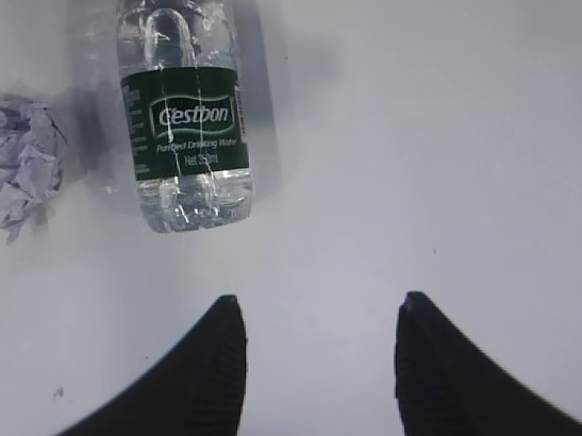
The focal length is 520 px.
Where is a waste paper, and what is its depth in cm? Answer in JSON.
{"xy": [18, 166], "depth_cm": 26.5}
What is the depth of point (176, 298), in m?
0.326
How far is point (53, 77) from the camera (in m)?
0.310
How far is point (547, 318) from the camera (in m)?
0.345
